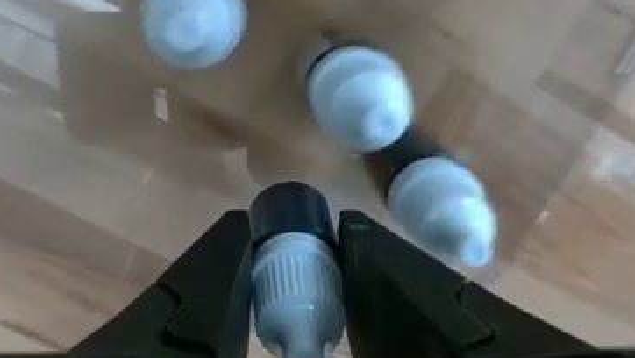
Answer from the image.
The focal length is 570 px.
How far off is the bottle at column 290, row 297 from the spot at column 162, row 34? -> 48 mm
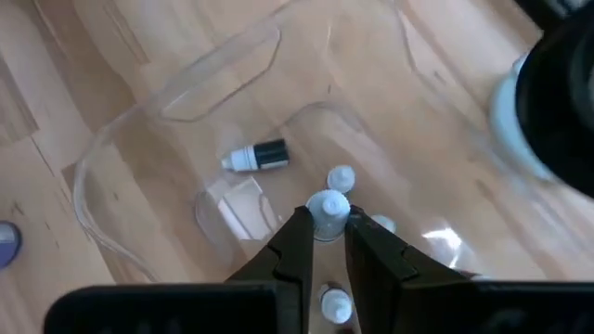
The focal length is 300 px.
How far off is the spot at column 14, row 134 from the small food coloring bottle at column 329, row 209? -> 277 mm
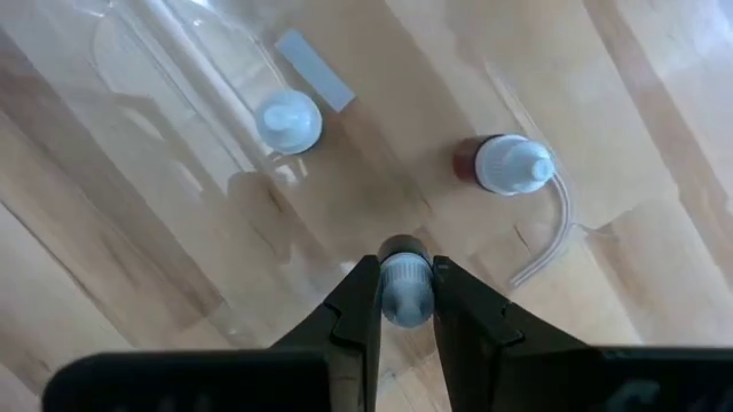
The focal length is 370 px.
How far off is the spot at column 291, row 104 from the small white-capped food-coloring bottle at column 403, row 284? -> 54 mm
